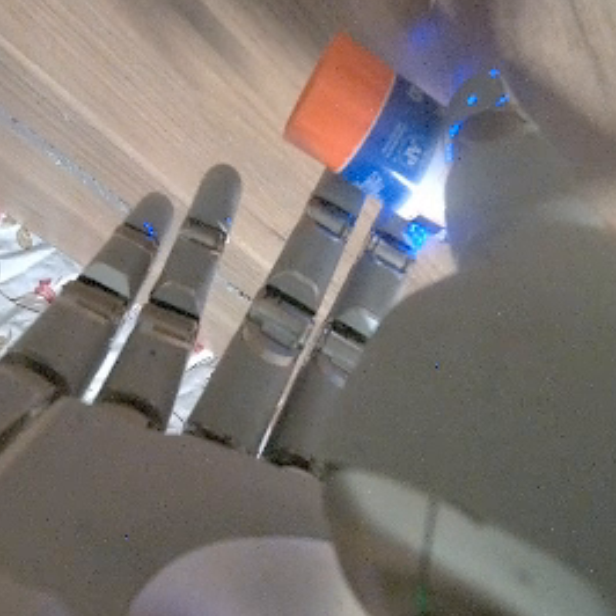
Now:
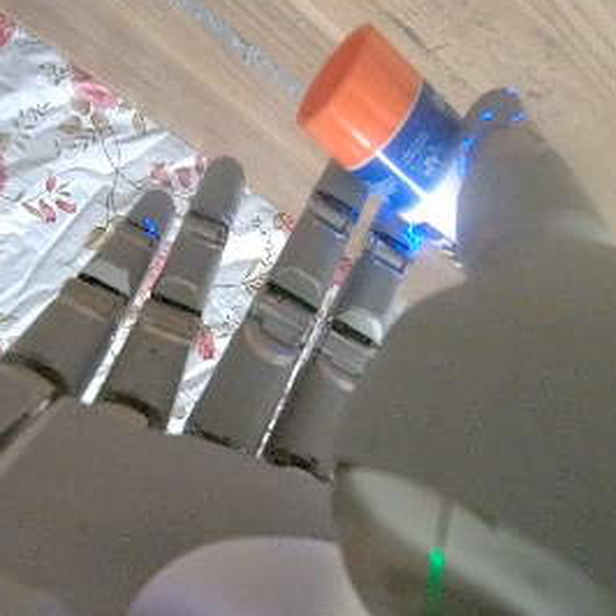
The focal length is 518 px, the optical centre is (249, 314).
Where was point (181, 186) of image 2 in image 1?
hidden
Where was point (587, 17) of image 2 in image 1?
[442, 274]
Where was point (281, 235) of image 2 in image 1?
hidden
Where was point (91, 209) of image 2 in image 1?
out of view
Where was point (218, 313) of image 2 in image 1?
hidden
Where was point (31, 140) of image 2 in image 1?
out of view
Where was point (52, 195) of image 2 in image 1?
out of view
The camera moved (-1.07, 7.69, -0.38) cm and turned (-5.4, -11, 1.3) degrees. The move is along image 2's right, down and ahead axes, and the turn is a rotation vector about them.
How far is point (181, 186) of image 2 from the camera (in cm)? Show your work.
Same point in image 1: hidden, so can't triangulate
Depth by eye: about 62.4 cm
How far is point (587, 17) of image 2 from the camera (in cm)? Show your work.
Same point in image 1: (442, 274)
Lens distortion: small, but non-square pixels can throw off triangulation
Depth by eye: about 22.5 cm
